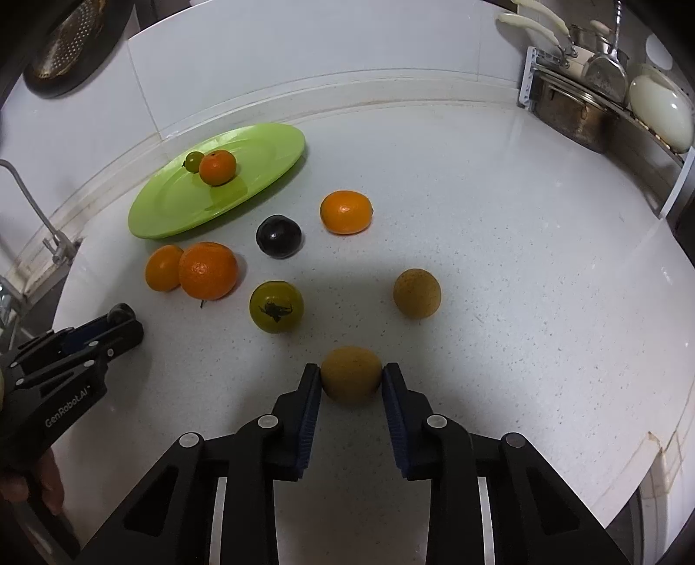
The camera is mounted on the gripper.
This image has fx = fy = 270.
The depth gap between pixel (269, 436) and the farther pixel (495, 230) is 11 cm.
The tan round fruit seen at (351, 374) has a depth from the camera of 11 cm.
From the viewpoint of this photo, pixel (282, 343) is 14 cm away.
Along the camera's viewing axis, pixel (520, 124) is 33 cm out.
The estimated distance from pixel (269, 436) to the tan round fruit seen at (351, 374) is 5 cm.
